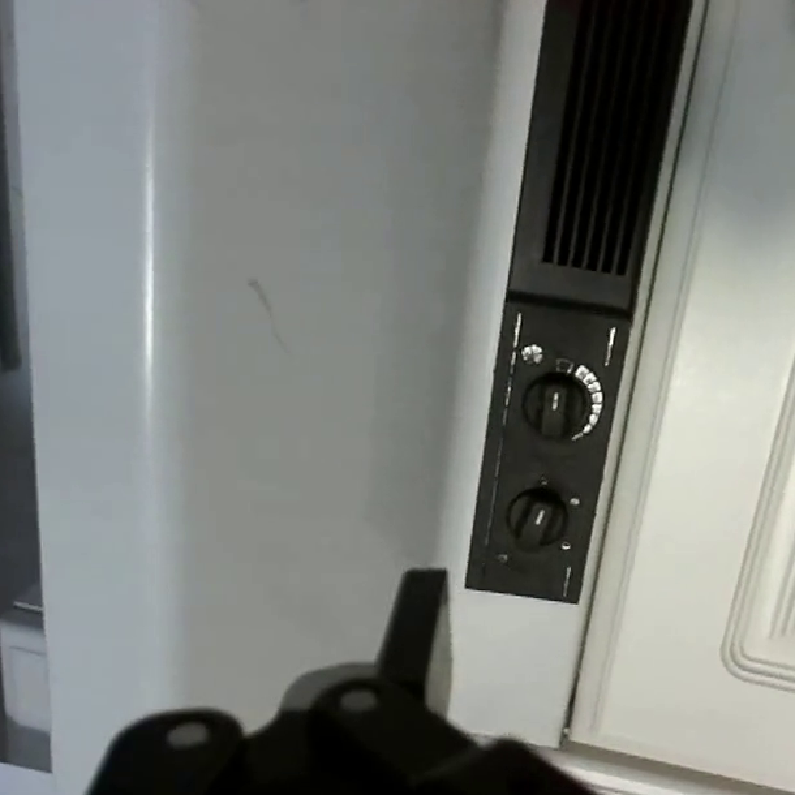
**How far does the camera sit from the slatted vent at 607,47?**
33.5 cm

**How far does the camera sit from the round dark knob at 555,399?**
37.8 cm

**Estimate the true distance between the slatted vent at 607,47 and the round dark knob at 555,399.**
12.9 cm

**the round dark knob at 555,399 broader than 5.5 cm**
No

